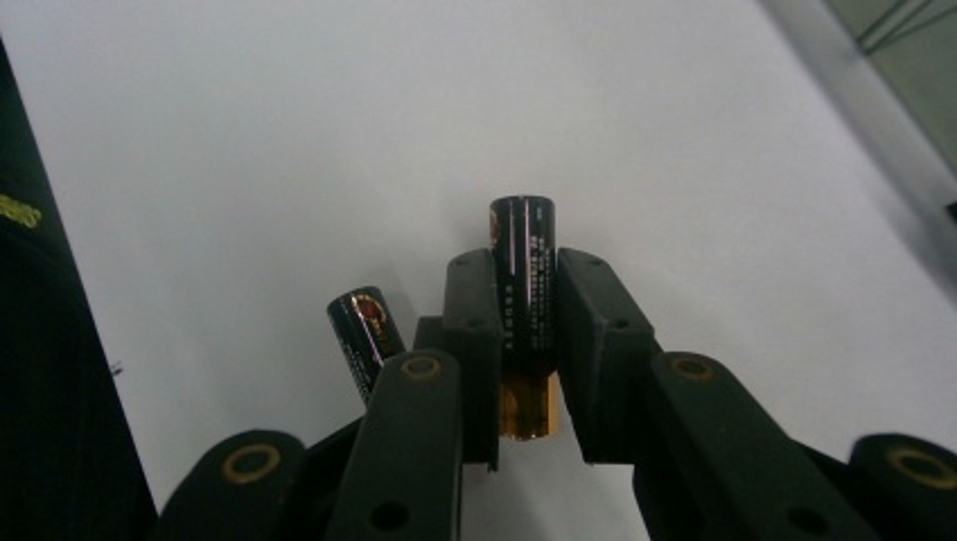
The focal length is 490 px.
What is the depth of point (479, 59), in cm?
14.1
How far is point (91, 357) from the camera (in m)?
0.190
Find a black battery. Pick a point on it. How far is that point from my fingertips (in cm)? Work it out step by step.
Where the fingertips would meet: at (516, 298), depth ≈ 11.2 cm
Black battery: at (522, 280), depth ≈ 9.7 cm
Ahead = object depth − fingertip depth = 9.7 − 11.2 = -1.5 cm
Right of the fingertips ≈ 0.0 cm
Down from the fingertips ≈ -0.4 cm
Distance = √(ahead² + right² + down²) = √((-1.5)² + 0.0² + (-0.4)²) = 1.6 cm
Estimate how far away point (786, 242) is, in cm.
12.6
